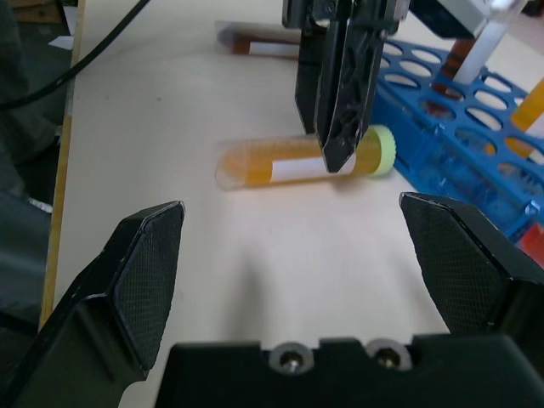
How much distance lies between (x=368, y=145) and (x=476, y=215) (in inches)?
5.60

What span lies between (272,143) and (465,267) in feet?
0.478

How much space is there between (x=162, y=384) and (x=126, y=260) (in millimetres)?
26

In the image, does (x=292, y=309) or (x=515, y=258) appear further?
(x=292, y=309)

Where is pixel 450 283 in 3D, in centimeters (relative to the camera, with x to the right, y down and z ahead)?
(4.3, 1.9, 7.8)

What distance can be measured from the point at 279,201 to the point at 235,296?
6.6 centimetres

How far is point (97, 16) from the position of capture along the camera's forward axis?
12.19 inches

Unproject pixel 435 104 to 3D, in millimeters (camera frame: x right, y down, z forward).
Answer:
(118, -69, 234)

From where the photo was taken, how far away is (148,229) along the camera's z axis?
76 millimetres

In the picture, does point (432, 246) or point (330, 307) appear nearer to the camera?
point (432, 246)

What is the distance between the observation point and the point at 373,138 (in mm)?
214

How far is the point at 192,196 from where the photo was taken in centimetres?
19.0

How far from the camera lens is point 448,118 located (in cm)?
22.4

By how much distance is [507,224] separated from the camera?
0.622 feet

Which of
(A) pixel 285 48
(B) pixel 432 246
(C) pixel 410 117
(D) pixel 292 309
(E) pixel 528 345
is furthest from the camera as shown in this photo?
(A) pixel 285 48

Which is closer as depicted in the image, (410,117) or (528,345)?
(528,345)

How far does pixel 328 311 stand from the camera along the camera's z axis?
16.0 centimetres

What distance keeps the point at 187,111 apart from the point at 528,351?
0.229 metres

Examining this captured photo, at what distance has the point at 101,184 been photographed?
186mm

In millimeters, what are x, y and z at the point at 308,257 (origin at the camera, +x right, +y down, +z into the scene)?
(22, 29, 178)

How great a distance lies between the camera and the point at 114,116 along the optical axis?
0.225 metres

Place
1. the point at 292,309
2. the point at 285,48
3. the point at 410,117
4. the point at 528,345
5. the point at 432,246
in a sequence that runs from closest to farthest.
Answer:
1. the point at 528,345
2. the point at 432,246
3. the point at 292,309
4. the point at 410,117
5. the point at 285,48

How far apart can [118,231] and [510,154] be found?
0.229m
